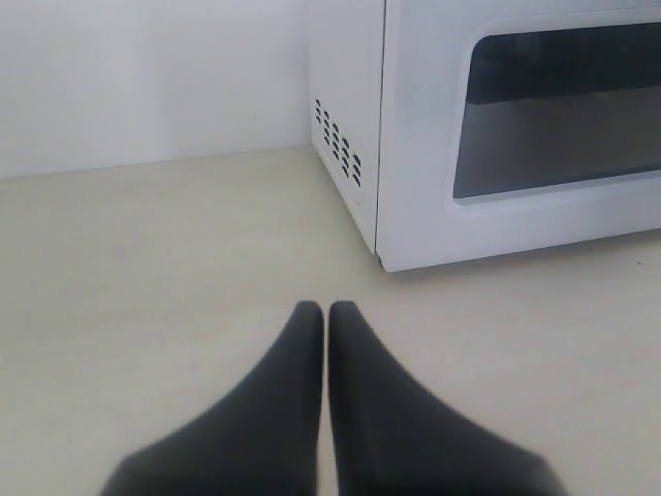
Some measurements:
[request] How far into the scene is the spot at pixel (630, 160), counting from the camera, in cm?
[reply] 41.8 centimeters
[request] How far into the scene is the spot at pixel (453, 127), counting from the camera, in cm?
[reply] 33.8 centimeters
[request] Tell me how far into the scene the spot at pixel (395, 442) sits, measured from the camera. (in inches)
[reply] 2.4 inches
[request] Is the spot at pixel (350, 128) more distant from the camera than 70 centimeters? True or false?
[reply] false
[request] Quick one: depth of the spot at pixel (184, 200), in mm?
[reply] 530 millimeters
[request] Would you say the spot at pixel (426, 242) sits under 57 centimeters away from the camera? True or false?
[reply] true
